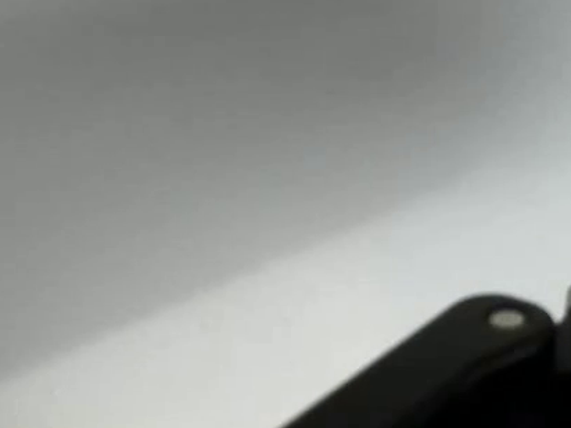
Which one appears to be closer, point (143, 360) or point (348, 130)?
point (348, 130)

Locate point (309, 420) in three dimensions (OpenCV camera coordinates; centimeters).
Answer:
(0.3, 2.1, 10.8)

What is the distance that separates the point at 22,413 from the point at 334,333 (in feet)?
0.316

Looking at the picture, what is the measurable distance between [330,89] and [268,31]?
0.076ft

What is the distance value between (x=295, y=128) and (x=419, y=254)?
5.4 centimetres

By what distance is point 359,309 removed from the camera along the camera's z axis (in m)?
0.316

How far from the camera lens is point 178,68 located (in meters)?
0.285

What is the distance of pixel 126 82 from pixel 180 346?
3.34 inches

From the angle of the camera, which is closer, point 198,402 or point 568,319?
point 568,319

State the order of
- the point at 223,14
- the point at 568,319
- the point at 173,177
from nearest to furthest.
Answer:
the point at 568,319 < the point at 223,14 < the point at 173,177

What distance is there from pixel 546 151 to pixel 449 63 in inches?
1.58

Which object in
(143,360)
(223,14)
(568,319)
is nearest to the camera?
(568,319)

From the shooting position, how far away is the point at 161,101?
289mm

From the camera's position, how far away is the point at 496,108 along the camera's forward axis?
285 millimetres

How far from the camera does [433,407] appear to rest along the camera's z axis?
0.349 ft

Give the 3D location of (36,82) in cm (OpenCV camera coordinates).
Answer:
(-6.4, -3.6, 28.9)

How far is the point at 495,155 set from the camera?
0.291 meters

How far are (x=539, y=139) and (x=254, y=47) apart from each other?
3.34 inches

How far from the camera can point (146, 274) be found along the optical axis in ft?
1.030

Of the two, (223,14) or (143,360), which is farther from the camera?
(143,360)

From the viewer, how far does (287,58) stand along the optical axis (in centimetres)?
28.2

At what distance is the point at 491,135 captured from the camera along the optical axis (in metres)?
0.289

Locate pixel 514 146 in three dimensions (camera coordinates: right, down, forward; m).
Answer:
(0.066, -0.019, 0.289)
